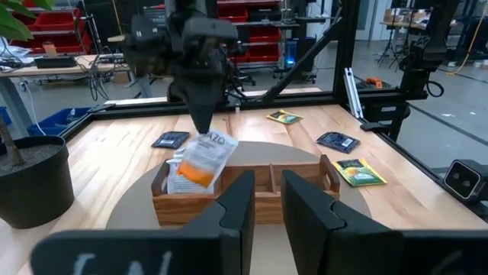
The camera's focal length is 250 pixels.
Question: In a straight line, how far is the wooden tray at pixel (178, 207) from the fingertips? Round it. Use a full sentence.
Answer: From the end effector fingertips to the wooden tray at pixel (178, 207) it is 0.25 m.

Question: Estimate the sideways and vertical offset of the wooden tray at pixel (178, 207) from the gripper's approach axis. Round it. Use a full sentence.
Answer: Move the gripper 0.10 m to the left and 0.14 m down.

